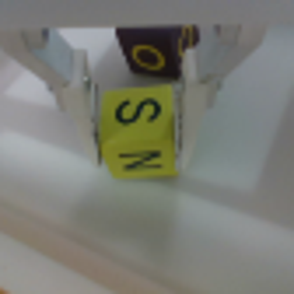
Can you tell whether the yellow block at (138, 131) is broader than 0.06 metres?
No
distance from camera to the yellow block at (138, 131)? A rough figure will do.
16 centimetres
